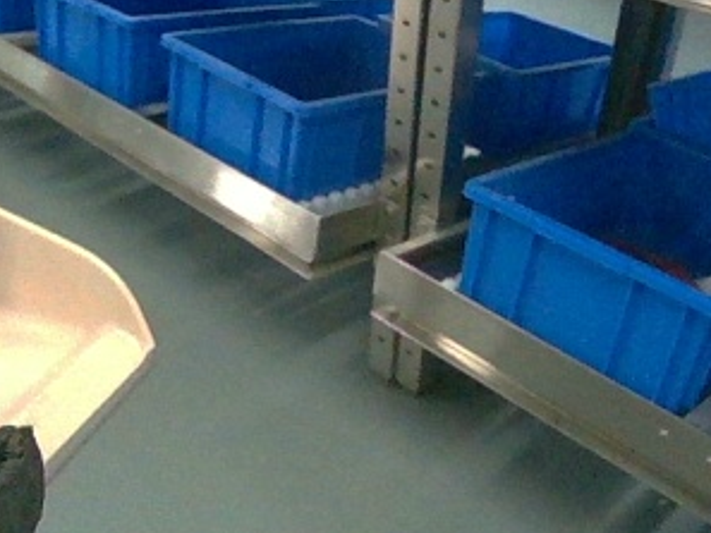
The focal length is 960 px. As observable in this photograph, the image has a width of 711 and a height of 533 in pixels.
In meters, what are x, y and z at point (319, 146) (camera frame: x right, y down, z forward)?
(-0.055, -0.180, 1.440)

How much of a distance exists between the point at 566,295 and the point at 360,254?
0.426m

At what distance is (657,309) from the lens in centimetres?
106.5

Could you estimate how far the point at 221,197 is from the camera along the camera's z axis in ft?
5.142

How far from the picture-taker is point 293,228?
1467 millimetres

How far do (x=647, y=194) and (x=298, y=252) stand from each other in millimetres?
559

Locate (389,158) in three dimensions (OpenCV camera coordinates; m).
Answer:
(0.048, -0.159, 1.408)

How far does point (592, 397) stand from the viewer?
1.144m

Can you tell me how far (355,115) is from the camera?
4.746 ft

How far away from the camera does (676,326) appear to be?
3.460 ft

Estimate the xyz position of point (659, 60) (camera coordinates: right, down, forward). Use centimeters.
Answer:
(54.5, -37.1, 171.7)

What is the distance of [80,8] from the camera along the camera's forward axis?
177.2 centimetres

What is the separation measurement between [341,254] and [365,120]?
0.686ft

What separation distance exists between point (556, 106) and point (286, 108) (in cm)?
62.8

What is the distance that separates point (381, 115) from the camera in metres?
1.477

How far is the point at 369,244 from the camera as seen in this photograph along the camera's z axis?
4.946 feet
